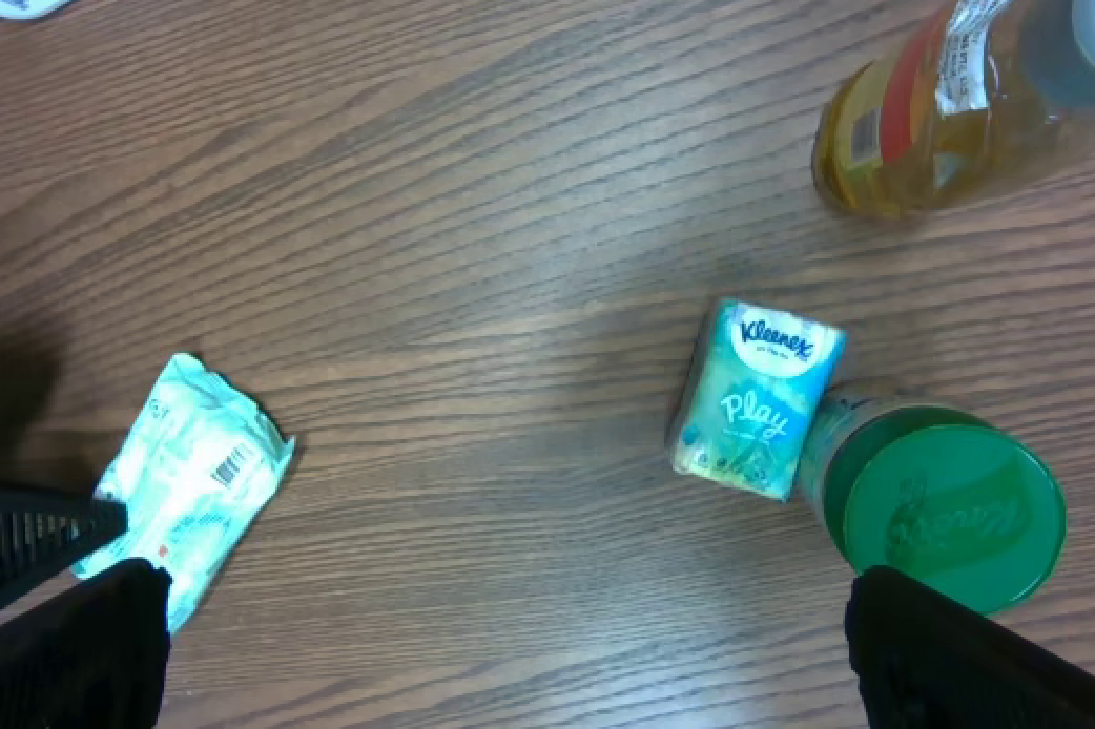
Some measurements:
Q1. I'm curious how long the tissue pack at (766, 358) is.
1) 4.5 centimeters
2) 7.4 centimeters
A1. 2

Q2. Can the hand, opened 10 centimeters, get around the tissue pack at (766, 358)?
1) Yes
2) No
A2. 1

